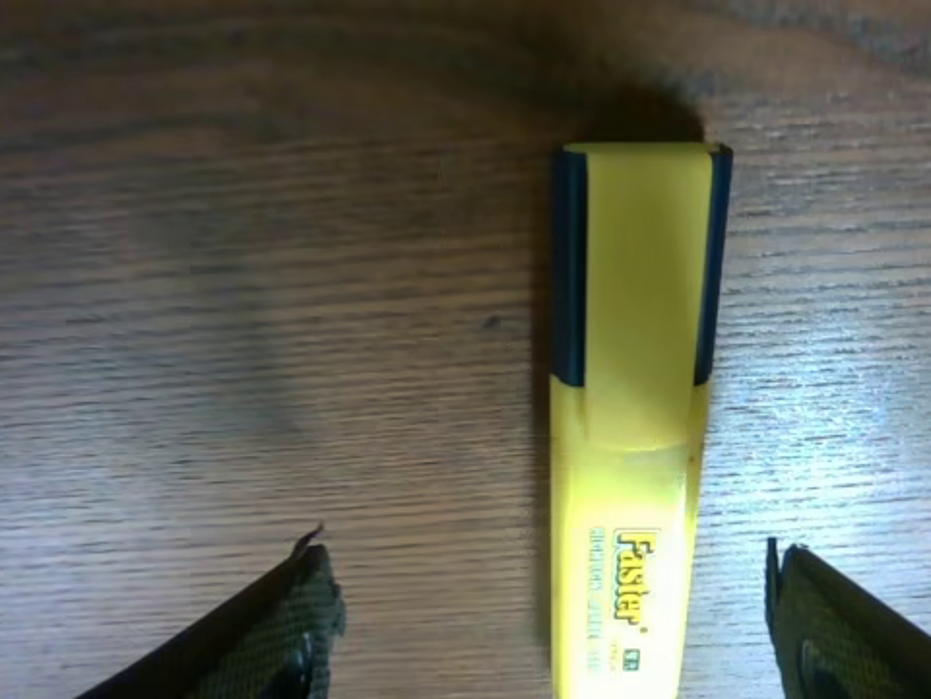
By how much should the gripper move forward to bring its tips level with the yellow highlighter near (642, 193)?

Approx. 0.9 cm.

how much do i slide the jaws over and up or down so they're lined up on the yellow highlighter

Right 1.1 cm, up 5.6 cm.

